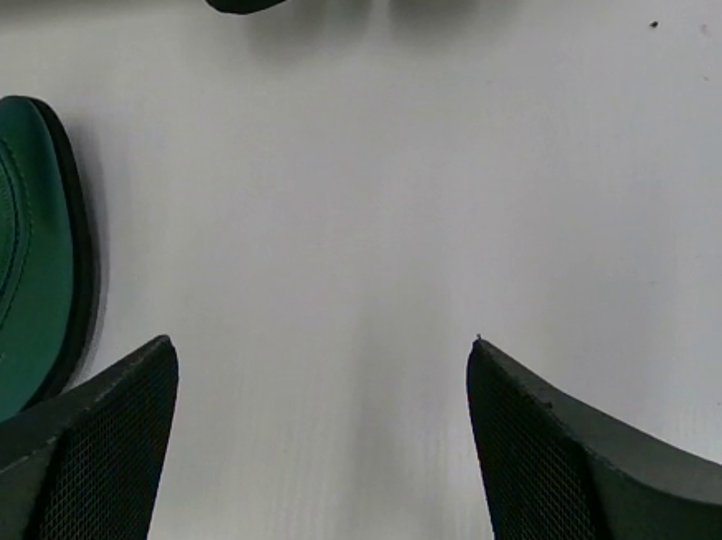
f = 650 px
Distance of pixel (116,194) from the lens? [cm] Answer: 37.2 cm
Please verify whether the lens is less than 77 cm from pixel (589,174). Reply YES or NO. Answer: YES
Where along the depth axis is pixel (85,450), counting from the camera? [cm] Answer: 9.4 cm
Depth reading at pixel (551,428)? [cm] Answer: 9.7 cm
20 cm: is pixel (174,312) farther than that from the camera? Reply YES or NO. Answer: YES
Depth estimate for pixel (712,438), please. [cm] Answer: 26.8 cm
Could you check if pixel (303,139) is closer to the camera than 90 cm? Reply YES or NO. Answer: YES
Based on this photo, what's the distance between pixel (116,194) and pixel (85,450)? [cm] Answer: 30.5 cm
